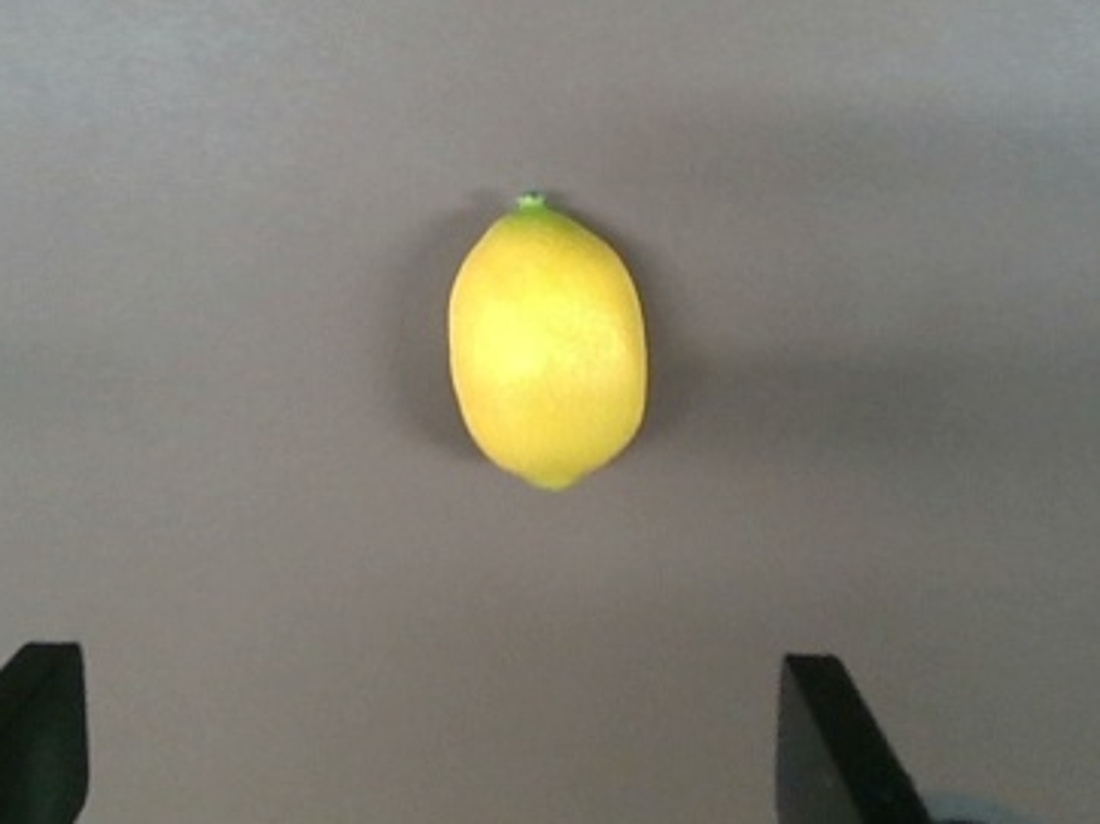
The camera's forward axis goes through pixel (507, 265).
> Roughly where is the yellow lemon relative to the camera, in inches? Use x right, y down, z forward for the axes and give x, y, z.
(0.5, 0.9, 13.9)
